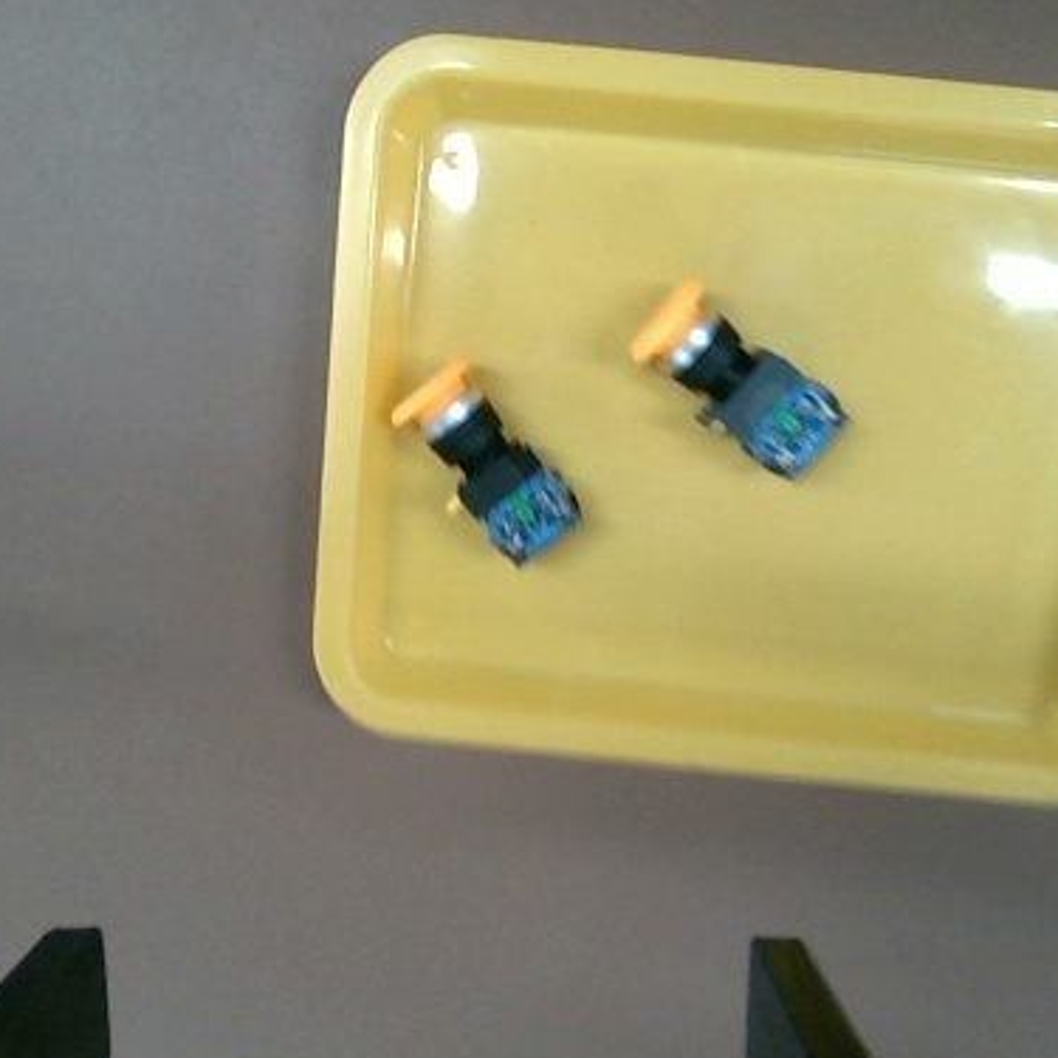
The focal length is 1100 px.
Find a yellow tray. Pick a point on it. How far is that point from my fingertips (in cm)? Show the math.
Where the fingertips would meet: pixel (437, 960), depth ≈ 16.4 cm
Yellow tray: pixel (1014, 275), depth ≈ 42.3 cm
Ahead = object depth − fingertip depth = 42.3 − 16.4 = 25.9 cm
Right of the fingertips ≈ 20.7 cm
Down from the fingertips ≈ -17.2 cm
Total distance = √(ahead² + right² + down²) = √(25.9² + 20.7² + (-17.2)²) = 37.4 cm
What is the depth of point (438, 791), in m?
0.475
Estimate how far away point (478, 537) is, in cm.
45.3
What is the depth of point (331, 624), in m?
0.441
